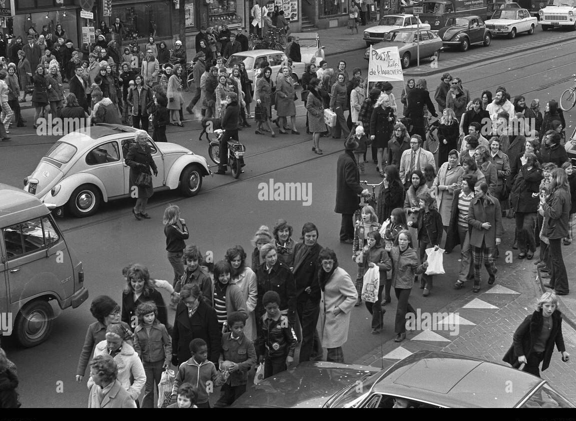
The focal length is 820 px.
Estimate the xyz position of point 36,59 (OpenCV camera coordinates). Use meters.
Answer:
(-8.35, -5.02, 27.14)

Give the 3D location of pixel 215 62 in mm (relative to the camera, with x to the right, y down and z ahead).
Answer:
(-2450, -5018, 27821)

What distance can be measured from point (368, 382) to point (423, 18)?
3452 cm

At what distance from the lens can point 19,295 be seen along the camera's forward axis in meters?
10.1

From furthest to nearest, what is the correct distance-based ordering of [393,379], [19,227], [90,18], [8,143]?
[90,18] → [8,143] → [19,227] → [393,379]

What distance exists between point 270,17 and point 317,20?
693 cm

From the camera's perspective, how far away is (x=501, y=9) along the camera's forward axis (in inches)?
1624

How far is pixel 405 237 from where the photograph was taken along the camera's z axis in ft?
35.9

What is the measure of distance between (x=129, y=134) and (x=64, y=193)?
1.76m

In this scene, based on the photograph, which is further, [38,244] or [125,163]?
[125,163]

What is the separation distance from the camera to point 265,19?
37.3 metres

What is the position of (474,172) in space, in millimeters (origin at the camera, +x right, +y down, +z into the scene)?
(2916, -592, 12780)

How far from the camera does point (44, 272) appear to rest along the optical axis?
10359 millimetres

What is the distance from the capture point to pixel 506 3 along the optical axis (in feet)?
138

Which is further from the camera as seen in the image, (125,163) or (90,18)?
(90,18)

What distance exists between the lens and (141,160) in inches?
594

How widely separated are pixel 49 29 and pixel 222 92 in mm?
13310

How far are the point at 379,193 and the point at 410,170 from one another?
1.34 metres

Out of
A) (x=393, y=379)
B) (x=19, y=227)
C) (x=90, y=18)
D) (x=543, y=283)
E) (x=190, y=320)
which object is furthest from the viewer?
(x=90, y=18)

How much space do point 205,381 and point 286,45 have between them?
2855cm

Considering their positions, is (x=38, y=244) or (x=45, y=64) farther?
(x=45, y=64)

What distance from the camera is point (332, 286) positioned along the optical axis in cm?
945

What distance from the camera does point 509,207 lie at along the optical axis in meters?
15.6
